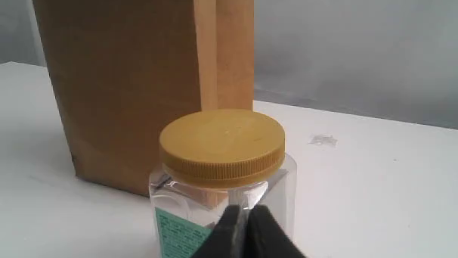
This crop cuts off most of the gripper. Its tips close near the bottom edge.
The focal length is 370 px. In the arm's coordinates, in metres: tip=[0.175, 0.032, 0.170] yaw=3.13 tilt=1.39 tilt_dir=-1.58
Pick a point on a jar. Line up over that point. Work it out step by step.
Jar: pixel (223, 171)
Going straight down, the gripper lands: below the picture
Gap right in the picture ≈ -0.012 m
Gap up in the picture ≈ 0.109 m
Picture right, in the arm's axes = (cos(yaw), sin(yaw)) = (cos(3.13), sin(3.13)) = (-1.000, 0.012)
Picture up, in the arm's axes = (-sin(yaw), cos(yaw)) = (-0.012, -1.000)
Move = gap right · picture right + gap up · picture up = -0.012 · (-1.000, 0.012) + 0.109 · (-0.012, -1.000) = (0.011, -0.109) m
Target = tip + move = (0.175, 0.032) + (0.011, -0.109) = (0.186, -0.077) m
Length of the move = √(0.011² + (-0.109)²) = 0.110 m
Lined up already (within 0.02 m)? 0.110 ≥ 0.02, so no
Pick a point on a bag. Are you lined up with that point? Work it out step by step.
Bag: pixel (129, 80)
Going straight down, the gripper lands: below the picture
Gap right in the picture ≈ -0.117 m
Gap up in the picture ≈ 0.296 m
Picture right, in the arm's axes = (cos(yaw), sin(yaw)) = (cos(3.13), sin(3.13)) = (-1.000, 0.012)
Picture up, in the arm's axes = (-sin(yaw), cos(yaw)) = (-0.012, -1.000)
Move = gap right · picture right + gap up · picture up = -0.117 · (-1.000, 0.012) + 0.296 · (-0.012, -1.000) = (0.113, -0.297) m
Target = tip + move = (0.175, 0.032) + (0.113, -0.297) = (0.288, -0.265) m
Length of the move = √(0.113² + (-0.297)²) = 0.318 m
Lined up (within 0.02 m)? 0.318 ≥ 0.02, so no
